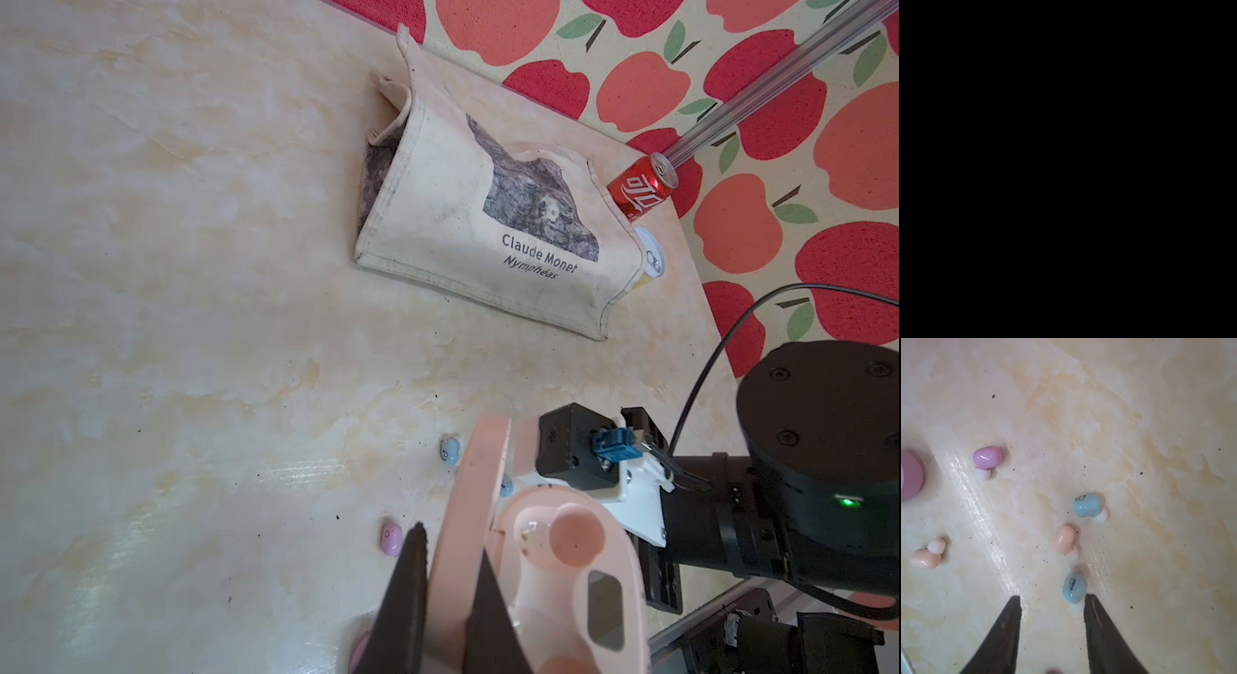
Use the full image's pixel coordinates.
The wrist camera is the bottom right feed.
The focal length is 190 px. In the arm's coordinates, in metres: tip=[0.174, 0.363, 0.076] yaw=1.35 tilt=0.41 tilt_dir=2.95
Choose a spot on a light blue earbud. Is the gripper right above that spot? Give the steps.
Light blue earbud: pixel (1074, 588)
Going straight down, the gripper lands at: (1052, 560)
Gap right in the image: about 0.016 m
Gap up in the image: about -0.016 m
Image right, in the arm's axes = (cos(yaw), sin(yaw)) = (cos(1.35), sin(1.35)) = (0.219, 0.976)
Image up, in the arm's axes = (-sin(yaw), cos(yaw)) = (-0.976, 0.219)
Move = gap right * image right + gap up * image up = 0.016 * (0.219, 0.976) + (-0.016) * (-0.976, 0.219) = (0.019, 0.012) m
Goal = tip + move = (0.174, 0.363) + (0.019, 0.012) = (0.193, 0.375) m
Length of the move = sqrt(0.019^2 + 0.012^2) = 0.022 m
Lined up (within 0.02 m)? 0.022 >= 0.02, so no
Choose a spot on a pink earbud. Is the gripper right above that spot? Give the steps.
Pink earbud: pixel (1064, 538)
Going straight down, the gripper lands at: (1052, 560)
Gap right in the image: about 0.009 m
Gap up in the image: about 0.018 m
Image right, in the arm's axes = (cos(yaw), sin(yaw)) = (cos(1.35), sin(1.35)) = (0.219, 0.976)
Image up, in the arm's axes = (-sin(yaw), cos(yaw)) = (-0.976, 0.219)
Move = gap right * image right + gap up * image up = 0.009 * (0.219, 0.976) + 0.018 * (-0.976, 0.219) = (-0.016, 0.013) m
Goal = tip + move = (0.174, 0.363) + (-0.016, 0.013) = (0.158, 0.376) m
Length of the move = sqrt((-0.016)^2 + 0.013^2) = 0.021 m
Lined up (within 0.02 m)? 0.021 >= 0.02, so no
